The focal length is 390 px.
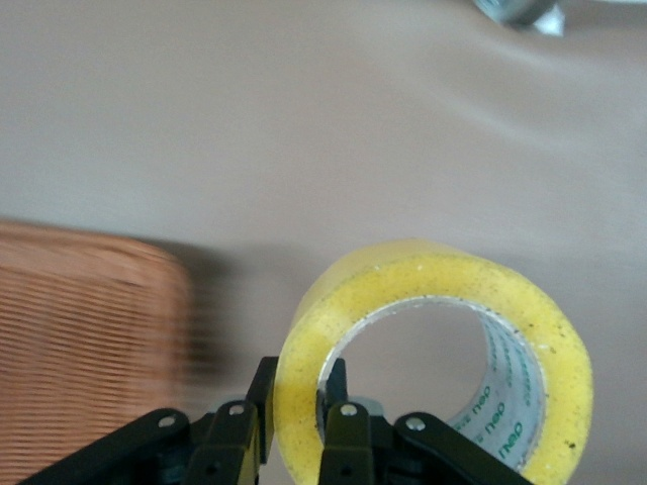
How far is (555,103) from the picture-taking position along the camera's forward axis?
1.124 feet

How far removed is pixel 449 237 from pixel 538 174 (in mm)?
99

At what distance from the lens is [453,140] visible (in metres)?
0.335

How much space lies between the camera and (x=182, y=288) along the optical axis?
0.931 ft

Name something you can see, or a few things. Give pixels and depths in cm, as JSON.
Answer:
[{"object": "brown basket", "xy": [92, 333], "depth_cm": 30.8}]

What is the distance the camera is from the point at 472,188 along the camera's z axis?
0.337 m

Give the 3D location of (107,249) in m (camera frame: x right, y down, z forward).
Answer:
(-0.141, 0.001, 0.252)

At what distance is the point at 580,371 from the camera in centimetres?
12.3

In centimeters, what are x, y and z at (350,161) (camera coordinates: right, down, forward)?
(2.0, -7.2, 32.7)

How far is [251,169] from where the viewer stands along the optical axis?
320mm

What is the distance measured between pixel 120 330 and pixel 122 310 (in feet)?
0.053

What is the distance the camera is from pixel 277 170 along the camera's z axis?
322 mm

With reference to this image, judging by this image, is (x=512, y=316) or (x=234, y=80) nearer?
(x=512, y=316)

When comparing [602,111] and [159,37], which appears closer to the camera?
[159,37]

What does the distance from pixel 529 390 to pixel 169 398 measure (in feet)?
0.847

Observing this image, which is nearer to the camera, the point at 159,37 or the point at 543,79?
the point at 159,37

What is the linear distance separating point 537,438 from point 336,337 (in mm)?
73

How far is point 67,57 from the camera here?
307 millimetres
